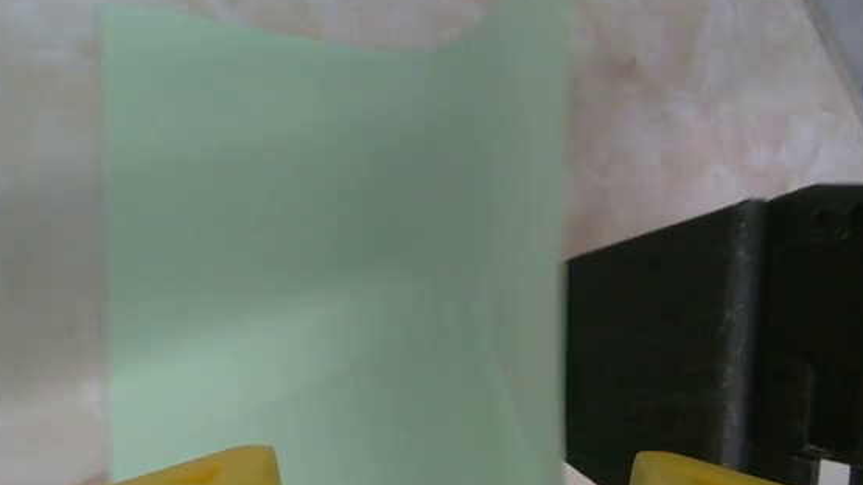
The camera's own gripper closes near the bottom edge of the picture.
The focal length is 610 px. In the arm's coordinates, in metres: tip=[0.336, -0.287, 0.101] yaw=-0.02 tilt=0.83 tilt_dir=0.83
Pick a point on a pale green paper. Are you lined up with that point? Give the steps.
Pale green paper: pixel (335, 216)
Going straight down, the gripper lands at: (268, 417)
Gap right in the picture: about 0.017 m
Gap up in the picture: about 0.056 m
Picture right, in the arm's axes = (cos(yaw), sin(yaw)) = (cos(-0.02), sin(-0.02)) = (1.000, -0.020)
Picture up, in the arm's axes = (-sin(yaw), cos(yaw)) = (0.020, 1.000)
Move = gap right * picture right + gap up * picture up = 0.017 * (1.000, -0.020) + 0.056 * (0.020, 1.000) = (0.018, 0.056) m
New position = tip + move = (0.336, -0.287) + (0.018, 0.056) = (0.354, -0.231) m
Distance to move = sqrt(0.018^2 + 0.056^2) = 0.059 m
Lined up (within 0.02 m)? 0.059 >= 0.02, so no
